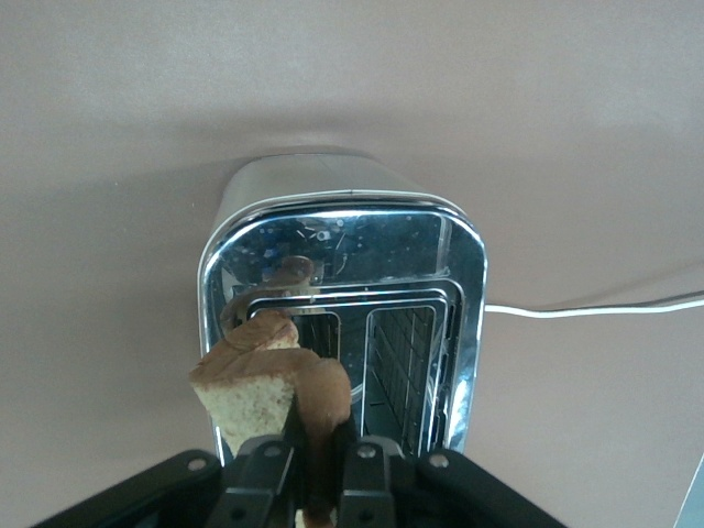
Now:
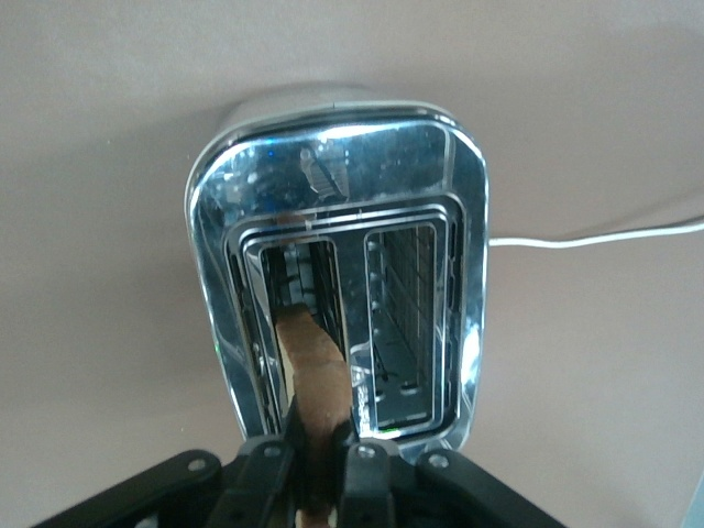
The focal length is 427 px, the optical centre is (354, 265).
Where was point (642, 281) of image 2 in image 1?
[616, 354]
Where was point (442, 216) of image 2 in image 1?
[442, 299]
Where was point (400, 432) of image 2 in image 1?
hidden
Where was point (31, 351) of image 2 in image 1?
[1, 384]
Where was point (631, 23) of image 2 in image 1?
[615, 122]
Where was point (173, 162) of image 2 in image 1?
[177, 208]
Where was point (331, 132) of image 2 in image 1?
[347, 216]
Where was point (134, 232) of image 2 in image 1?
[129, 272]
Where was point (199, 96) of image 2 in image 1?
[211, 149]
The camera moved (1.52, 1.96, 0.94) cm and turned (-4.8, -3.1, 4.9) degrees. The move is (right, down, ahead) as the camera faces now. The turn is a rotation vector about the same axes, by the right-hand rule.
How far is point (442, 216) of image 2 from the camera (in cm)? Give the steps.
Match in image 1: (442, 299)
Lens distortion: small
Without the rotation = (442, 299) rotated by (4.8, 3.1, -4.9) degrees = (467, 255)
Parallax in y = 255 − 216 = 39 px
Pixels from centre = 255 − 265 = -10 px
Depth = (focal length × move down − pixels from centre × move ahead) ÷ parallax = (427 × 1.96 − (-10) × 0.94) ÷ 39 = (836.92 − (-9.4)) ÷ 39 = 846.32 ÷ 39 = 21.7 cm
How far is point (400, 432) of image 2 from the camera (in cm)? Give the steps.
Match in image 1: hidden, so can't triangulate
Estimated depth ≈ 28.0 cm
